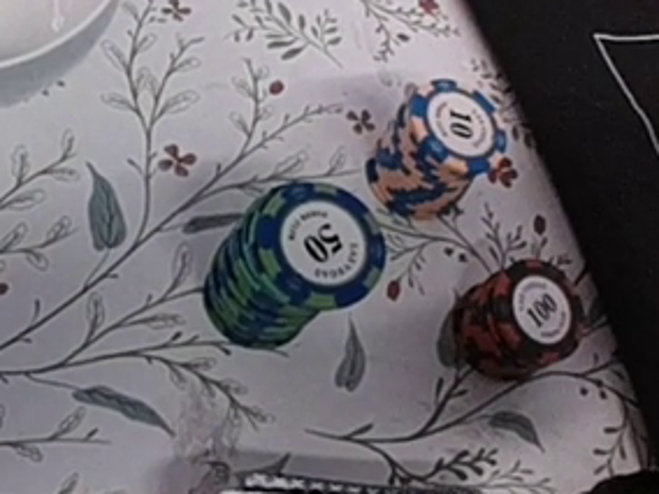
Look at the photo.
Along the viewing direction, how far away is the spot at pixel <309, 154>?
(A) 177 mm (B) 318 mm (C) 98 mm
B
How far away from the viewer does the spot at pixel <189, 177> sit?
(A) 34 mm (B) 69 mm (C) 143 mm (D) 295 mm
D
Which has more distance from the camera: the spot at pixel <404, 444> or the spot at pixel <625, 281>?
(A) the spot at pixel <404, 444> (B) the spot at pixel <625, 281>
B
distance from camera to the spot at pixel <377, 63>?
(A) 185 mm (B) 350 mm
B
